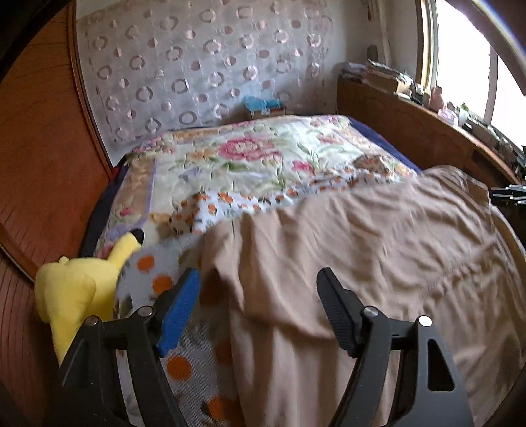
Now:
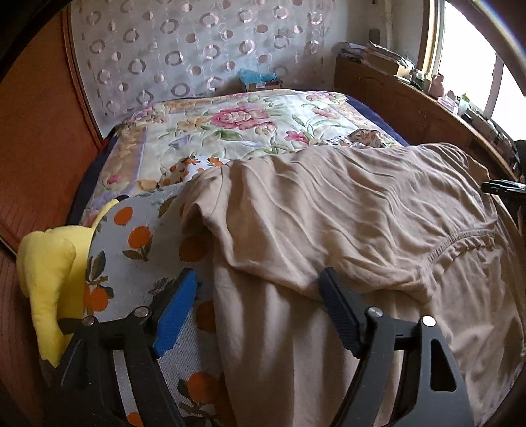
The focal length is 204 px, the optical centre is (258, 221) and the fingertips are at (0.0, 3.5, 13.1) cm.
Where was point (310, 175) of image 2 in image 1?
[311, 227]
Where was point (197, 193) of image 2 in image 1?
[213, 251]
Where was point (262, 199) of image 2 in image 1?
[268, 254]
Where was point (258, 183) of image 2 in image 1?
[265, 239]
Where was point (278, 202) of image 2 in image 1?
[283, 255]
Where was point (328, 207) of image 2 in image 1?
[327, 256]
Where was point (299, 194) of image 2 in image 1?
[301, 247]
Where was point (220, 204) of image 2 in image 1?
[233, 261]
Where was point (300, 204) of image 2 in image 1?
[302, 256]
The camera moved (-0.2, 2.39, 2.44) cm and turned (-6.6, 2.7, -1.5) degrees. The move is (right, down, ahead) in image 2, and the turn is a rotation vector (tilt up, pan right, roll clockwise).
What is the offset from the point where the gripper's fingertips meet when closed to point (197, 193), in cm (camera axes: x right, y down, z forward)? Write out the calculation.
Match in image 1: (213, 251)
Lens distortion: small
Corrected for the turn = (213, 251) rotated by (6.6, -2.7, 1.5) degrees = (203, 226)
Shift in y = 226 − 193 = 33 px
Pixels from centre = 226 − 221 = 5 px
Depth = (focal length × move down − pixels from centre × move ahead) ÷ shift = (204 × 2.39 − 5 × 2.44) ÷ 33 = (487.56 − 12.2) ÷ 33 = 475.36 ÷ 33 = 14.4 cm
Right of the camera ≈ -4.5 cm
Down from the camera ≈ -2.0 cm
Offset = (right, down, depth) − fingertips = (-4.5, -2.0, 14.4) − (0.0, 3.5, 13.1) = (-4.5, -5.5, 1.3) cm
Between the fingers? no
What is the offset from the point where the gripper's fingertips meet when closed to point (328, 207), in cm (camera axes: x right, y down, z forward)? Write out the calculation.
Match in image 1: (327, 256)
Lens distortion: too large to triangulate
Estimated depth ≈ 14.4 cm
Right of the camera ≈ 5.2 cm
Down from the camera ≈ -1.0 cm
Offset = (right, down, depth) − fingertips = (5.2, -1.0, 14.4) − (0.0, 3.5, 13.1) = (5.2, -4.5, 1.3) cm
Between the fingers? no
